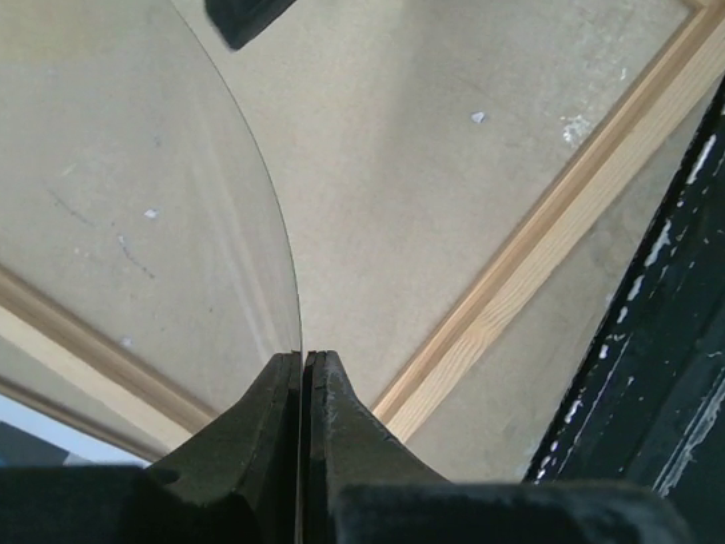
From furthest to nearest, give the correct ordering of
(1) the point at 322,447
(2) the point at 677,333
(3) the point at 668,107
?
(2) the point at 677,333, (3) the point at 668,107, (1) the point at 322,447

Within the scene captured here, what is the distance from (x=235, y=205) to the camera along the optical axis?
27.7 cm

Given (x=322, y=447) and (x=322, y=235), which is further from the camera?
(x=322, y=235)

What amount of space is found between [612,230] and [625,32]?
90 millimetres

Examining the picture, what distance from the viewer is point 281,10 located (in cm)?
13.0

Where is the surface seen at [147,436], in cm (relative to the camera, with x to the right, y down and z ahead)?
(-11.8, 9.0, 30.9)

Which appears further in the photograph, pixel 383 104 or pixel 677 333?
pixel 677 333

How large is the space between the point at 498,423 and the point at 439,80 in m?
0.177

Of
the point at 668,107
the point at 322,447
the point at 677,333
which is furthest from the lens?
the point at 677,333

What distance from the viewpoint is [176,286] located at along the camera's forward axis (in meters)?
0.288

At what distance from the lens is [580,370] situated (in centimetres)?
30.3

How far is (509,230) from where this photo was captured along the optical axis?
28.2cm

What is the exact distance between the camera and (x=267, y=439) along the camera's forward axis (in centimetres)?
8.7

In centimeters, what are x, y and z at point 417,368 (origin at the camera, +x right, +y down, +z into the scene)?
(2.7, 4.9, 29.5)

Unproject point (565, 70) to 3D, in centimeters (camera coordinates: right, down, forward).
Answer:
(9.2, -9.2, 26.3)

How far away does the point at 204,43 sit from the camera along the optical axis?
259 mm

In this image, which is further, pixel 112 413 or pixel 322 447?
pixel 112 413

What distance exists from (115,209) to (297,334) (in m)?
0.110

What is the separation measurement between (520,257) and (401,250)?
0.056 m

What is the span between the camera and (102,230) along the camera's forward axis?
0.282 metres

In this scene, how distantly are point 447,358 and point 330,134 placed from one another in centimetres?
12.1

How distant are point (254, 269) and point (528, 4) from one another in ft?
0.577

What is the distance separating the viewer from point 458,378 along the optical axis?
0.279 metres
